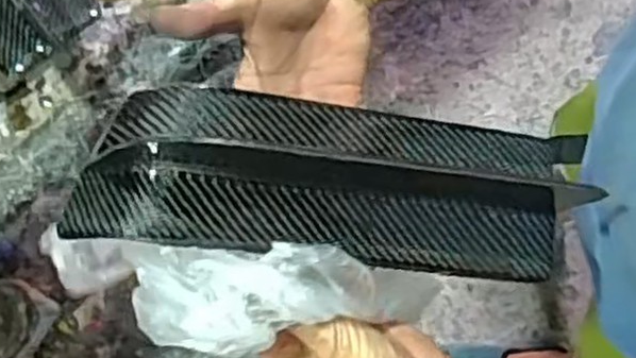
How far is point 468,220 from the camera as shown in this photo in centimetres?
47.2

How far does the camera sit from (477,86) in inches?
57.95

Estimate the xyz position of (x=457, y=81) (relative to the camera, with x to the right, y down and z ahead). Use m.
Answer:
(0.257, -0.179, 1.477)

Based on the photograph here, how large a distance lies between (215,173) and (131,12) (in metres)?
0.365

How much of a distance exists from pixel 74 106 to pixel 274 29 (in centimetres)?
35.0

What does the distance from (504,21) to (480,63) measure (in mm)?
87

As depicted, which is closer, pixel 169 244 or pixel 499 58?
pixel 169 244

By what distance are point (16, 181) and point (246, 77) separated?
1.195 feet

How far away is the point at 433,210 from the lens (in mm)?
468

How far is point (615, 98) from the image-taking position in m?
0.519

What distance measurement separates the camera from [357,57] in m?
0.493

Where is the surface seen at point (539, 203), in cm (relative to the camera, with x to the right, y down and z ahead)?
(13.3, 1.5, 47.9)

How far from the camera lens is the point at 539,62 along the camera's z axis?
1.459 metres

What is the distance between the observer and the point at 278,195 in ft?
1.479

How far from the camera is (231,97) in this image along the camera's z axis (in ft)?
1.510

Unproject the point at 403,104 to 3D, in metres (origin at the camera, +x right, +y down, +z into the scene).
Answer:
(0.158, -0.137, 1.483)

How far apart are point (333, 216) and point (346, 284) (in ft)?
0.165

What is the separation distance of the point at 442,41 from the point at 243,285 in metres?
1.144

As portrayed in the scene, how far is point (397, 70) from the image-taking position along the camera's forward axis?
4.856 feet
